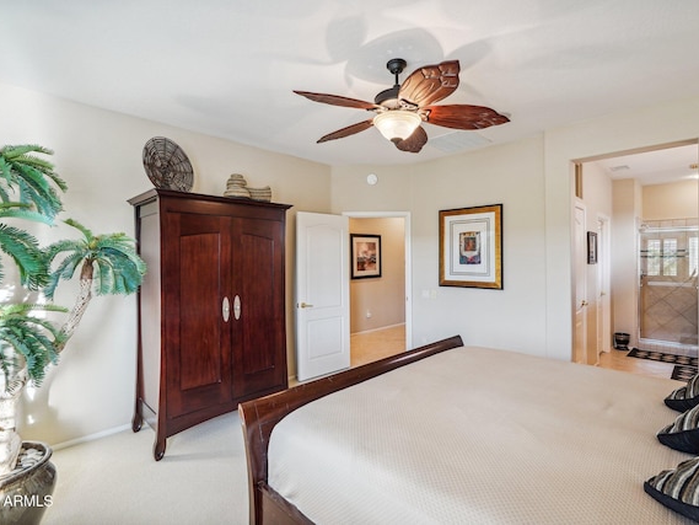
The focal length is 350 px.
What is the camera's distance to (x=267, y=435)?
1630 millimetres

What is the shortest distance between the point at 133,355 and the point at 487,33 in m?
3.43

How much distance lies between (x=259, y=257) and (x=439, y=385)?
1.90 metres

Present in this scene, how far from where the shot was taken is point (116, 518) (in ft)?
6.43

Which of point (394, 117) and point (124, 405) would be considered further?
point (124, 405)

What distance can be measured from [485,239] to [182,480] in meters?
3.43

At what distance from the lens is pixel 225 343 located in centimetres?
290

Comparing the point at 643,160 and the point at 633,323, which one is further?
the point at 633,323

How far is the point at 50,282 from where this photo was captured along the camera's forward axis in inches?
85.5

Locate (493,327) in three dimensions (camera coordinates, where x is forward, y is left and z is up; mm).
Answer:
(3812, -1562, -707)

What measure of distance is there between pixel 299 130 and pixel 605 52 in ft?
7.66

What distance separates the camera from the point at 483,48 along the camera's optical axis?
6.63 feet

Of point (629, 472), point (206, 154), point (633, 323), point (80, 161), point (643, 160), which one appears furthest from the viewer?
point (633, 323)

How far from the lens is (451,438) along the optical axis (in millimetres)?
1366

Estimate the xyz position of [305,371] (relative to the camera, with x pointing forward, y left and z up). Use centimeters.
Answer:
(403, 50, -124)

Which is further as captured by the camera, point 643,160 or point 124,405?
point 643,160

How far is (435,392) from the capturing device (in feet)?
6.03

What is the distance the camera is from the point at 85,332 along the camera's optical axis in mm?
2773

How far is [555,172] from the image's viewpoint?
3.31 metres

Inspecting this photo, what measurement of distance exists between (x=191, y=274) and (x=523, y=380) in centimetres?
238

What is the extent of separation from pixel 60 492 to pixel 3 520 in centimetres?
57

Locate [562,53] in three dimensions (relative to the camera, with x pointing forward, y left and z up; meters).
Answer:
(2.07, -1.26, 1.23)

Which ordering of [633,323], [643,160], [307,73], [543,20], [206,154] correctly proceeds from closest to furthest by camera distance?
1. [543,20]
2. [307,73]
3. [206,154]
4. [643,160]
5. [633,323]
